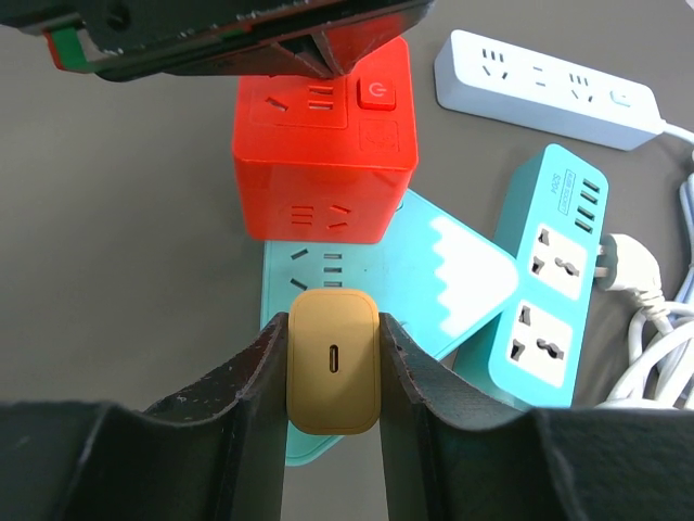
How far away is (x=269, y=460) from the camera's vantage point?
9.6cm

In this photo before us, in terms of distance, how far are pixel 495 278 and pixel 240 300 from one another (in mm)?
121

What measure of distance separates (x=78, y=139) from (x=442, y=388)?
0.670 feet

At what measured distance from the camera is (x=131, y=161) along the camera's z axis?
0.670 ft

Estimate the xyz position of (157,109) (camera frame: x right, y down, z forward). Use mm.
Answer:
(-97, -80, 217)

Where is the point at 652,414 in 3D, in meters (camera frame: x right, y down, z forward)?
(0.025, 0.012, 0.034)

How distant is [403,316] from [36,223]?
164mm

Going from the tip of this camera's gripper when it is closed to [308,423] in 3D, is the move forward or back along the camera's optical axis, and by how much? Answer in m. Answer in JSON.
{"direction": "back", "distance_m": 0.034}

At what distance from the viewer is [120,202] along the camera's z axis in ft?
0.64

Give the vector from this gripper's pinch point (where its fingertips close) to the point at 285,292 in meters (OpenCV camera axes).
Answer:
(-0.021, -0.009, 0.023)

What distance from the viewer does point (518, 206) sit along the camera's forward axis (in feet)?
0.81

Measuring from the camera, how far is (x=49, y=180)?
0.622 ft

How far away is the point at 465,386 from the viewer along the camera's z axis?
8.6 cm

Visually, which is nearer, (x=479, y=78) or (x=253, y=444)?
(x=253, y=444)

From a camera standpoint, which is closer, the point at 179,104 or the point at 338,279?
the point at 338,279

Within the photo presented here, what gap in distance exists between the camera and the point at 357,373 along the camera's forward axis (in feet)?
0.39

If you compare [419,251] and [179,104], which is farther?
[179,104]

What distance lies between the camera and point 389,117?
5.58 inches

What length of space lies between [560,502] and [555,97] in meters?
0.30

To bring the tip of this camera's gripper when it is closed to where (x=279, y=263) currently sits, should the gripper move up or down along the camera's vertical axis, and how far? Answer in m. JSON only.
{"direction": "up", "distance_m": 0.021}

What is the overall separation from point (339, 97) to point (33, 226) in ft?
0.48

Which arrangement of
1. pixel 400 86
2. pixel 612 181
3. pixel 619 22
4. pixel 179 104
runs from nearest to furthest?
pixel 400 86 → pixel 179 104 → pixel 612 181 → pixel 619 22

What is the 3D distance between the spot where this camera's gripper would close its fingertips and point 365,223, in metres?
0.04

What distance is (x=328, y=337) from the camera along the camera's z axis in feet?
0.40

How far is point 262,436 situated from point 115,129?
18.4 centimetres

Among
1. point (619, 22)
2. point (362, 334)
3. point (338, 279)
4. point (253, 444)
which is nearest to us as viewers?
point (253, 444)

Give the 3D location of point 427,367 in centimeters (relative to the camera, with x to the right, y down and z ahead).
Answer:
(1.8, 2.3, 9.6)
